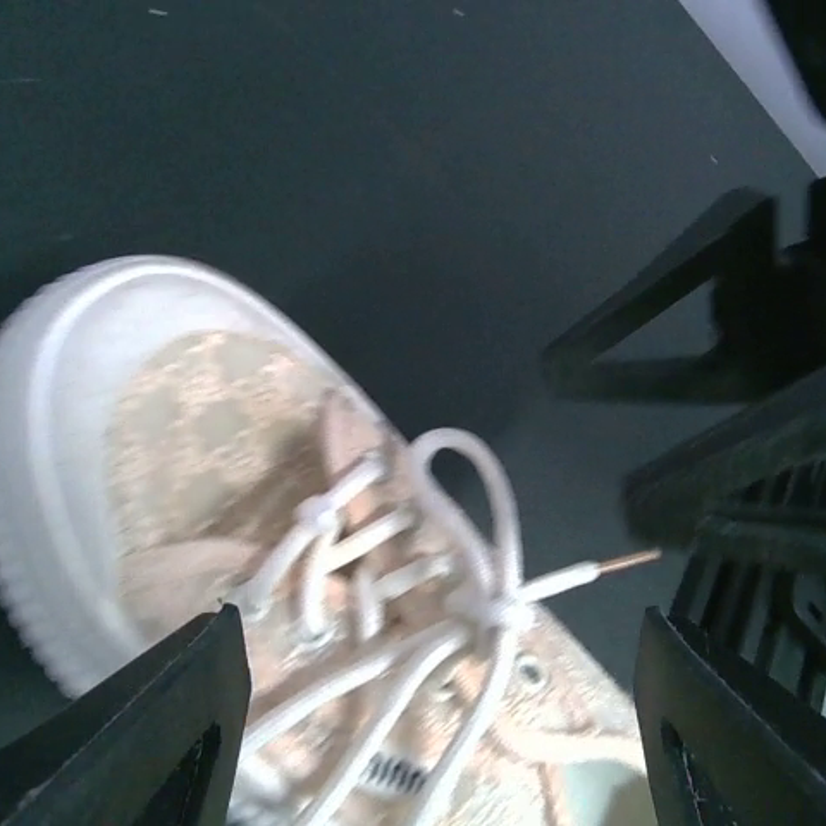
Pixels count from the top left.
Give the lateral move that would center the gripper on the ribbed white sole seen at column 6, row 498. (in inches)
3.7 to the left
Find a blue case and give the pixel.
No blue case in view
